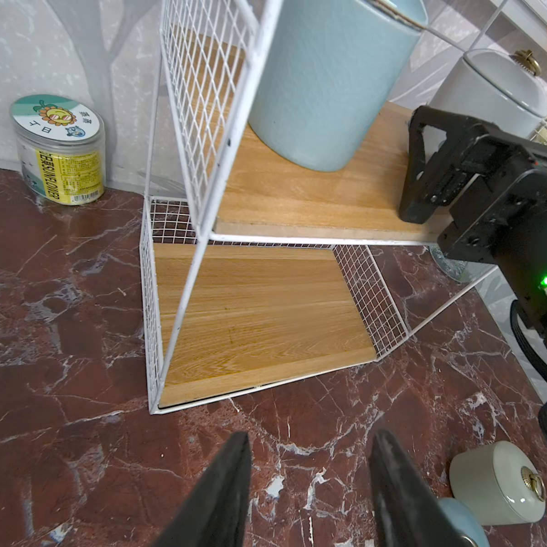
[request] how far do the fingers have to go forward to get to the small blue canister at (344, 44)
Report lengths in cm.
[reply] 10.7 cm more.
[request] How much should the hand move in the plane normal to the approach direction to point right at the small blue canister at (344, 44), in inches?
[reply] The gripper should go 0.6 in to the right and 4.4 in up.
